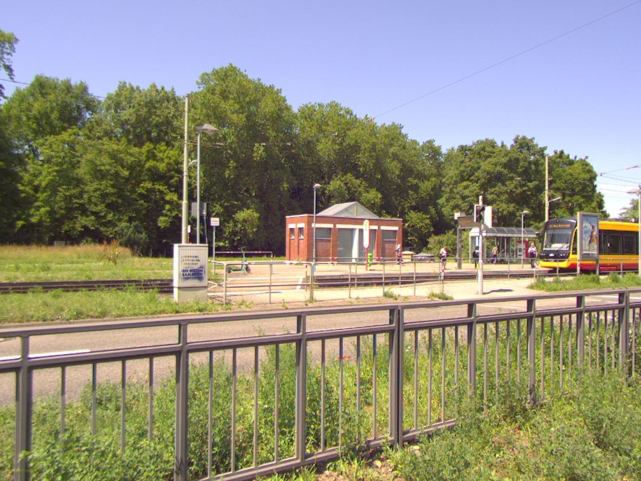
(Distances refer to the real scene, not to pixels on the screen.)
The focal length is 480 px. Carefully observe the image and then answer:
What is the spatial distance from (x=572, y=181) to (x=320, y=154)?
34.7 metres

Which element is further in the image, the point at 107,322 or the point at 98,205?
the point at 98,205

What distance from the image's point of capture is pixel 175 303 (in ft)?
35.6

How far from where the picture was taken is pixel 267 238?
60374mm

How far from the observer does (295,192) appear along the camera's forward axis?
74.2 meters

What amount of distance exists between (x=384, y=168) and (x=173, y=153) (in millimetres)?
35183

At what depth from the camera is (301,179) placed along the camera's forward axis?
6622 cm

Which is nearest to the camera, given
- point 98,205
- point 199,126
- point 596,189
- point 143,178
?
point 199,126

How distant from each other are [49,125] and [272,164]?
1146 inches

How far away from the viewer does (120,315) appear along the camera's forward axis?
9.84 m

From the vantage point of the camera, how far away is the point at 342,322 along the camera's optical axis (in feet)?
31.8

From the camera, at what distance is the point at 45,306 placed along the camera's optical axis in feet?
30.8

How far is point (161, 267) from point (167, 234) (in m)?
32.6

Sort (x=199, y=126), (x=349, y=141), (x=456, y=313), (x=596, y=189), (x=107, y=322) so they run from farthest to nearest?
(x=596, y=189) > (x=349, y=141) > (x=199, y=126) > (x=456, y=313) > (x=107, y=322)

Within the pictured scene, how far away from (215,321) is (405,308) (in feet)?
16.3

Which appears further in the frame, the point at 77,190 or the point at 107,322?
the point at 77,190

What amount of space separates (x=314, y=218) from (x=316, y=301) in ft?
67.8

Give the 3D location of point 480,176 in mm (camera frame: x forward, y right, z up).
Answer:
(61266, 20012, 7779)

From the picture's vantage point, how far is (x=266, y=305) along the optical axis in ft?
38.3

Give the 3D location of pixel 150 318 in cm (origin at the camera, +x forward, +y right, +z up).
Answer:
(1018, -367, -161)

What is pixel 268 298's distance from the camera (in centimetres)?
1264

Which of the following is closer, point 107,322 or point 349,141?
point 107,322

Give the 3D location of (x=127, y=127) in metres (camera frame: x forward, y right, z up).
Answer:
(61.16, -25.06, 14.03)
